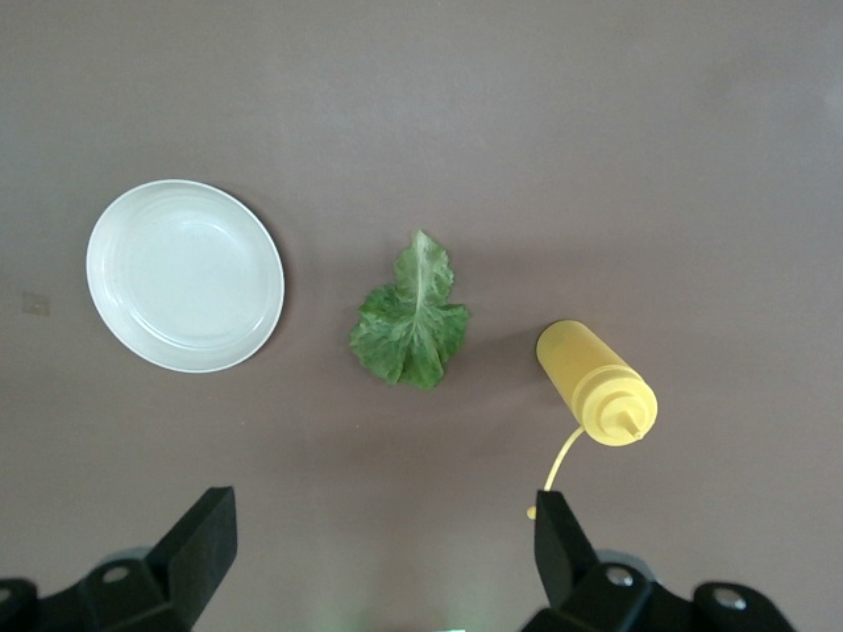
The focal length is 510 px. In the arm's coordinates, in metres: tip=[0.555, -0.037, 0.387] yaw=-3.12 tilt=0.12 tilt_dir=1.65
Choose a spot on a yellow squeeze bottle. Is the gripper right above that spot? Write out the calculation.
Yellow squeeze bottle: pixel (607, 395)
Going straight down, the gripper lands at: (407, 290)
Offset right in the picture ≈ 0.160 m
Offset up in the picture ≈ -0.058 m
Picture right, in the arm's axes = (cos(yaw), sin(yaw)) = (cos(-3.12), sin(-3.12)) = (-1.000, -0.022)
Picture up, in the arm's axes = (-sin(yaw), cos(yaw)) = (0.022, -1.000)
Move = offset right · picture right + offset up · picture up = 0.160 · (-1.000, -0.022) + (-0.058) · (0.022, -1.000) = (-0.161, 0.054) m
Goal = tip + move = (0.555, -0.037) + (-0.161, 0.054) = (0.394, 0.017) m
Distance to move = √((-0.161)² + 0.054²) = 0.170 m
Lined up (within 0.02 m)? 0.170 ≥ 0.02, so no
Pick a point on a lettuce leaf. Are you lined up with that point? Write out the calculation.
Lettuce leaf: pixel (408, 332)
Going straight down, the gripper lands at: (407, 290)
Offset right in the picture ≈ 0.001 m
Offset up in the picture ≈ -0.045 m
Picture right, in the arm's axes = (cos(yaw), sin(yaw)) = (cos(-3.12), sin(-3.12)) = (-1.000, -0.022)
Picture up, in the arm's axes = (-sin(yaw), cos(yaw)) = (0.022, -1.000)
Move = offset right · picture right + offset up · picture up = 0.001 · (-1.000, -0.022) + (-0.045) · (0.022, -1.000) = (-0.002, 0.045) m
Goal = tip + move = (0.555, -0.037) + (-0.002, 0.045) = (0.553, 0.008) m
Distance to move = √((-0.002)² + 0.045²) = 0.045 m
Lined up (within 0.02 m)? 0.045 ≥ 0.02, so no
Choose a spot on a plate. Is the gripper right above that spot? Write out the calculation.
Plate: pixel (186, 273)
Going straight down, the gripper lands at: (407, 290)
Offset right in the picture ≈ -0.231 m
Offset up in the picture ≈ 0.020 m
Picture right, in the arm's axes = (cos(yaw), sin(yaw)) = (cos(-3.12), sin(-3.12)) = (-1.000, -0.022)
Picture up, in the arm's axes = (-sin(yaw), cos(yaw)) = (0.022, -1.000)
Move = offset right · picture right + offset up · picture up = -0.231 · (-1.000, -0.022) + 0.020 · (0.022, -1.000) = (0.231, -0.015) m
Goal = tip + move = (0.555, -0.037) + (0.231, -0.015) = (0.786, -0.052) m
Distance to move = √(0.231² + (-0.015)²) = 0.231 m
Lined up (within 0.02 m)? 0.231 ≥ 0.02, so no
